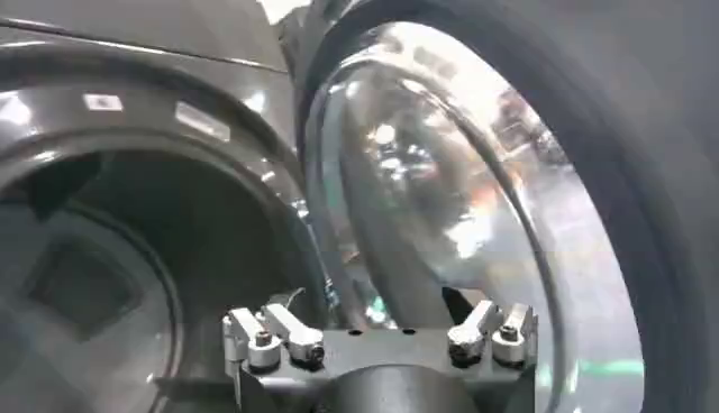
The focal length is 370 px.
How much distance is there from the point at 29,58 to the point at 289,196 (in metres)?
0.30

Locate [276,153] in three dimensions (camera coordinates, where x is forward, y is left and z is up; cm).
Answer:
(52.9, 11.9, 8.3)

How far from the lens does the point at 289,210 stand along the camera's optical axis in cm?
51.8

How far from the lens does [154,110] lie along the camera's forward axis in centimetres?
40.0

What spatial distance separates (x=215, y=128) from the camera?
18.01 inches

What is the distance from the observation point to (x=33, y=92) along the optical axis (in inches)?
12.45

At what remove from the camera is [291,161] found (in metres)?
0.54

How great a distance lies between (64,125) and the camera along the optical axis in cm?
32.9

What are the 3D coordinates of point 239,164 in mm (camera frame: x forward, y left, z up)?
(470, 153, 59)

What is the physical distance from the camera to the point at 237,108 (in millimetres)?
481

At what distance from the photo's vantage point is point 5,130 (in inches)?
11.59

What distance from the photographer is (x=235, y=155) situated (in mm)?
470

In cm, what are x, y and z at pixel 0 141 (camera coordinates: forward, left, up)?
(29.2, 28.4, 5.5)
